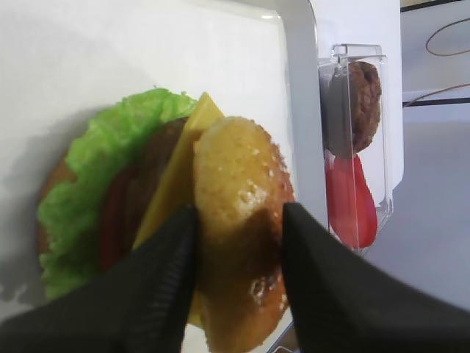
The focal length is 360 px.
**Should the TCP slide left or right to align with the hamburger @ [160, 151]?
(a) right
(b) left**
b

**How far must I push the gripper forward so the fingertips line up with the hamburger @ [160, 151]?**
21 millimetres

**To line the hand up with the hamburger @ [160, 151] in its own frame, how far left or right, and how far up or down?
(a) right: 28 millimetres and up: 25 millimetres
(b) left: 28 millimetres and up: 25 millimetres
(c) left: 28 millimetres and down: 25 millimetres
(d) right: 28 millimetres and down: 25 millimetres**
b

